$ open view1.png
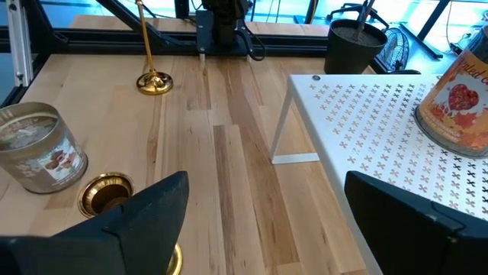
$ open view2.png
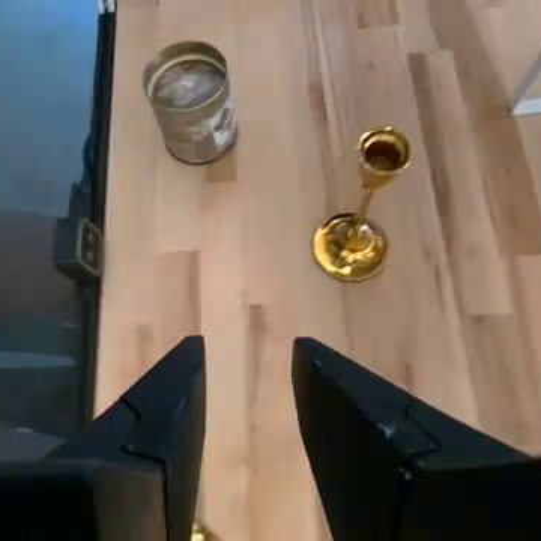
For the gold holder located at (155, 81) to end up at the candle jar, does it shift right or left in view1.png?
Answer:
left
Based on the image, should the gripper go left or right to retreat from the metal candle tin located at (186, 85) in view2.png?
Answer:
right
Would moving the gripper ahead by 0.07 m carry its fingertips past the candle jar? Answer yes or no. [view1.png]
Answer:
no
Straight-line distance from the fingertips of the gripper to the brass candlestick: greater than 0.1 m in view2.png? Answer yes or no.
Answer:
yes
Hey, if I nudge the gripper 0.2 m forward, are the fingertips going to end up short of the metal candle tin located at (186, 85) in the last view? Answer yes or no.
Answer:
yes
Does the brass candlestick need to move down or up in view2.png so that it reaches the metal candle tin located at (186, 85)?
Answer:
up
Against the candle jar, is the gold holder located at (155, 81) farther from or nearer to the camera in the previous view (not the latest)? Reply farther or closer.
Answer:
farther
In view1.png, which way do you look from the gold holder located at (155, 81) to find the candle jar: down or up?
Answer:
down
